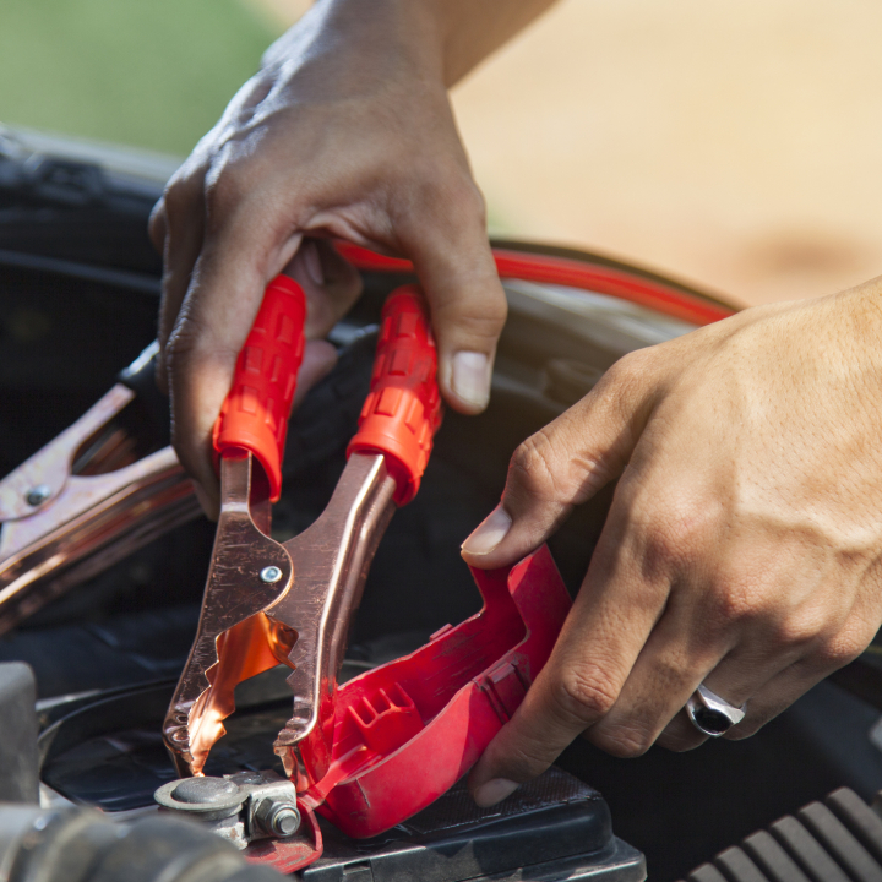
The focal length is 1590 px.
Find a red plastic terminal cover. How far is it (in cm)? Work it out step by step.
Location: (434, 703)
Endpoints: (324, 816), (559, 578)
Size in pixels = sqrt((559 - 324)^2 + (816 - 578)^2) = 334 px
True size: about 7.6 cm
Distance = focal length * true size / size in pixels = 1590 * 7.6 / 334 = 36.2 cm
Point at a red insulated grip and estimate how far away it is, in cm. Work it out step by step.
Location: (266, 381)
Endpoints: (271, 501), (284, 277)
Size in pixels = sqrt((284 - 271)^2 + (501 - 277)^2) = 224 px
True size: about 6.0 cm
Distance = focal length * true size / size in pixels = 1590 * 6.0 / 224 = 42.6 cm
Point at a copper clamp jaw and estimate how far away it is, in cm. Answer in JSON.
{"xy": [34, 535], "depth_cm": 45.4}
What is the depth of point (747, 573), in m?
0.34
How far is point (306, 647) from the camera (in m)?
0.37
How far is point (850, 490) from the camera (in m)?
0.34
